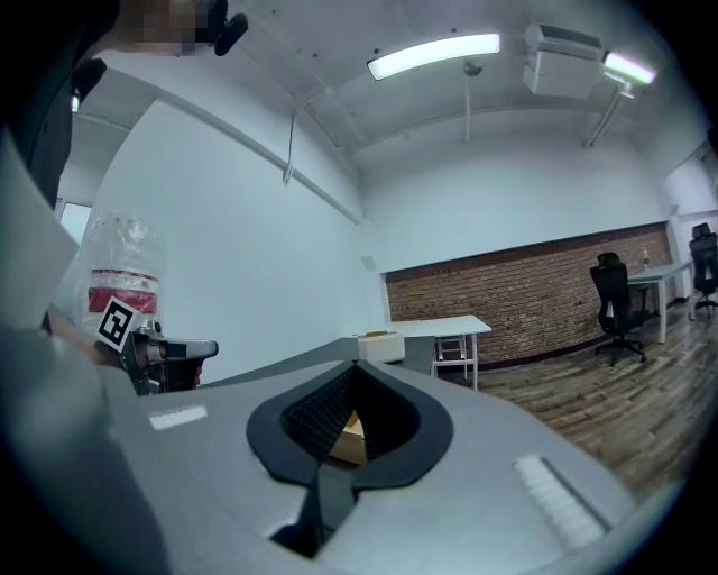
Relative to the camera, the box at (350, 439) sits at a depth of 22.3 centimetres.
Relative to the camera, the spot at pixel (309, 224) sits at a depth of 134.5 centimetres.
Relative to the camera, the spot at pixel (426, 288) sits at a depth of 209.1 centimetres.
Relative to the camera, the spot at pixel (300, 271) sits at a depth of 117.6 centimetres.
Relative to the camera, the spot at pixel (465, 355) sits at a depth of 110.6 centimetres.
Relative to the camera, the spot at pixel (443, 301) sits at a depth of 198.4 centimetres.
